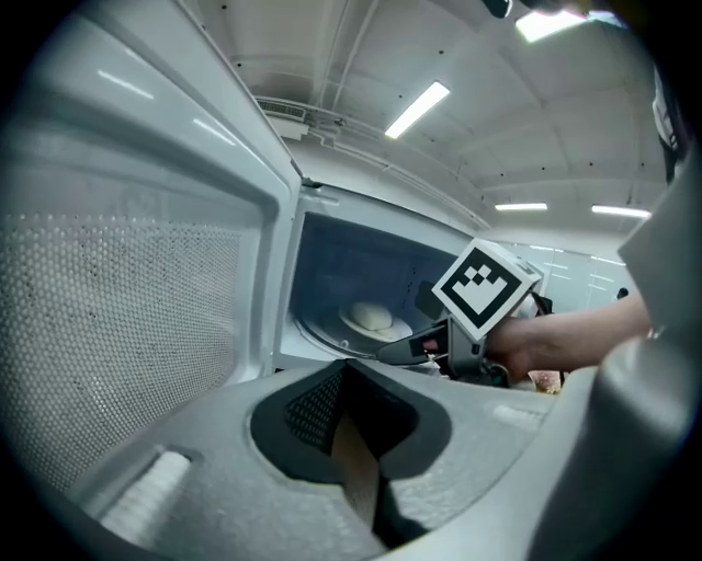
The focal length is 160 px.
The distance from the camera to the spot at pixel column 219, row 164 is 50 millimeters.
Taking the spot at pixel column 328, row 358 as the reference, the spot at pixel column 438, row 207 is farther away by 3597 millimeters.
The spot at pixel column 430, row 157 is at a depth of 2949 millimeters.
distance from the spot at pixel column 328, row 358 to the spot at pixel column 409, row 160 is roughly 4123 millimeters
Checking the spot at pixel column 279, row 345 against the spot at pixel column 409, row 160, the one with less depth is the spot at pixel column 279, row 345.
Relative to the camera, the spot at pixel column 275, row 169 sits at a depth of 92 millimeters.
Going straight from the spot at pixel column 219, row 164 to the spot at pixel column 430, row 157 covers 4351 millimeters.
